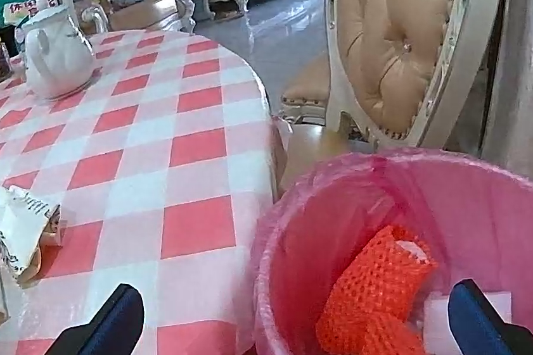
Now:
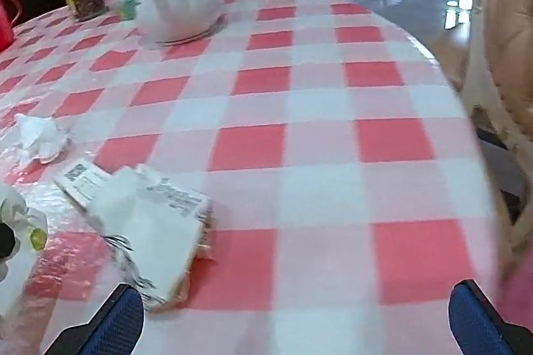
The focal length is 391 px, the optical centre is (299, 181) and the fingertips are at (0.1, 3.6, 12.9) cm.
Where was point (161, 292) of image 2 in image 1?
[22, 264]
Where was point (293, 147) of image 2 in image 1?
[125, 165]
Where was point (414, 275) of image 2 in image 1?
[188, 237]
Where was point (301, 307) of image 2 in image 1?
[108, 267]
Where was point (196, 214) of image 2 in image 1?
[44, 212]
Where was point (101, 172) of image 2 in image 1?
out of view
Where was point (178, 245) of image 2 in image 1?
[31, 232]
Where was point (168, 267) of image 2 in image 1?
[25, 247]
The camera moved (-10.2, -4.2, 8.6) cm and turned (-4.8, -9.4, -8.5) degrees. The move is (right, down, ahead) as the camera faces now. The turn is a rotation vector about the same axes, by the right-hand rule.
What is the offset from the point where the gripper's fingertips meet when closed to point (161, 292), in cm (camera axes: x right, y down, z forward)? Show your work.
Same point in image 1: (22, 264)
Lens distortion: noticeable, but triangulation still works here
With the camera's turn undone = (22, 264) rotated by (4.8, 9.4, 8.5) degrees = (105, 191)
Shift in y = 191 - 292 = -101 px
Pixels from centre = 191 - 181 = 10 px
Depth = (focal length * move down - pixels from centre * move ahead) / shift = (391 * (-4.2) - 10 * 8.6) / (-101) = (-1642.2 - 86) / (-101) = -1728.2 / (-101) = 17.1 cm
Right of the camera ~ -6.5 cm
Down from the camera ~ 5.3 cm
Offset = (right, down, depth) - fingertips = (-6.5, 5.3, 17.1) - (0.1, 3.6, 12.9) = (-6.6, 1.7, 4.2) cm
Between the fingers? no
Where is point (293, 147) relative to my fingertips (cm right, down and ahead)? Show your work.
Same point in image 1: (125, 165)
Lens distortion: too large to triangulate
Depth ~ 29.5 cm
Right of the camera = (x - centre x) * depth / focal length = (293 - 299) * 29.5 / 391 = -0.5 cm
Down from the camera = (y - centre y) * depth / focal length = (147 - 181) * 29.5 / 391 = -2.6 cm
Offset = (right, down, depth) - fingertips = (-0.5, -2.6, 29.5) - (0.1, 3.6, 12.9) = (-0.6, -6.2, 16.6) cm
Between the fingers? no
